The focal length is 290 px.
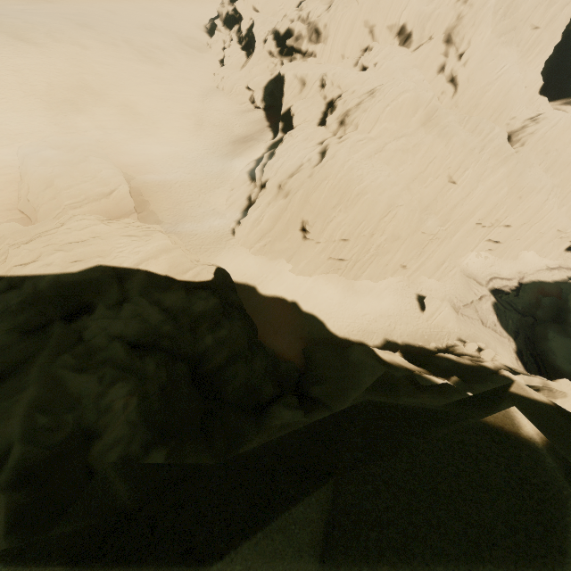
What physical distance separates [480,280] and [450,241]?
823cm

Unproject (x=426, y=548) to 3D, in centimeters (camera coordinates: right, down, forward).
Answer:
(39, 73, 79)

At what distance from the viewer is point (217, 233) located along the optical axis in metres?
30.8

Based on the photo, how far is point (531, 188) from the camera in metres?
37.3

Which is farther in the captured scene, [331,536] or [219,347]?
[219,347]

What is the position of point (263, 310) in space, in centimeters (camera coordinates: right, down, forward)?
(-217, 243, 2830)

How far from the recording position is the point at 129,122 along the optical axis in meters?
35.5

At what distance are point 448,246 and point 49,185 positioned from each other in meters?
43.1

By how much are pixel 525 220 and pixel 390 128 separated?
76.1 ft

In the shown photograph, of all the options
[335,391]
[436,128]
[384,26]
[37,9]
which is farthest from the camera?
[37,9]

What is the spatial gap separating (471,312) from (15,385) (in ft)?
136

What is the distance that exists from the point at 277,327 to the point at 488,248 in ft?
113

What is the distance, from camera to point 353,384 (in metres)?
23.1

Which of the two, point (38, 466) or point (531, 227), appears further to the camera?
point (531, 227)

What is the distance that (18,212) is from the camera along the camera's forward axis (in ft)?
84.2

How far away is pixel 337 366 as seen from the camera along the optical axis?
24.7 m

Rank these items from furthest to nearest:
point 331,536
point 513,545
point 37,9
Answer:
1. point 37,9
2. point 331,536
3. point 513,545

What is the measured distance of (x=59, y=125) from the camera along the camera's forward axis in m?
30.8

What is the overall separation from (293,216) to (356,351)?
48.5 ft

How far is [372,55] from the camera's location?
39.1 m

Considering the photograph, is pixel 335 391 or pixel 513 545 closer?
pixel 513 545

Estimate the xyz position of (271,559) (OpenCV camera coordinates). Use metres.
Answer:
(-0.04, 0.77, 0.80)

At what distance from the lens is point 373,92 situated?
103 ft
